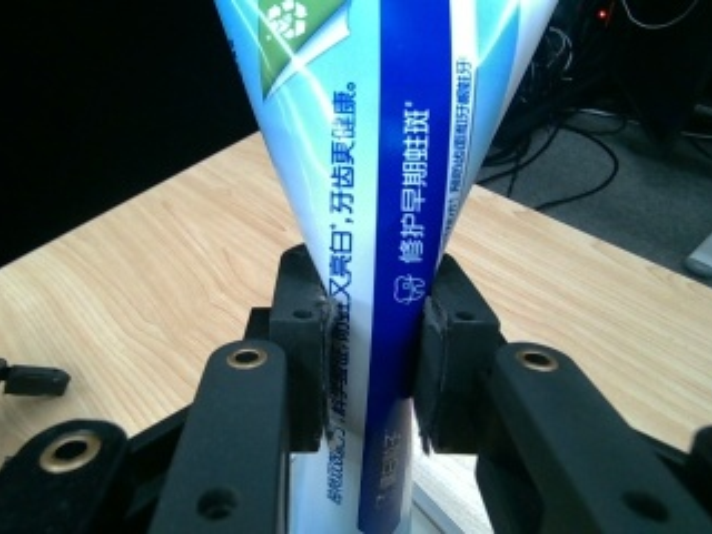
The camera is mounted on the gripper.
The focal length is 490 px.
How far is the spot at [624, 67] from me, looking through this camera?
1569 mm.
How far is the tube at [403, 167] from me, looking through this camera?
70 mm.
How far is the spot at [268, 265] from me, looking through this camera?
435 mm.
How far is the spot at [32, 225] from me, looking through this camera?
699 mm.
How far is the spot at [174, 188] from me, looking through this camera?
530 mm.
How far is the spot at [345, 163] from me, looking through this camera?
69 mm.
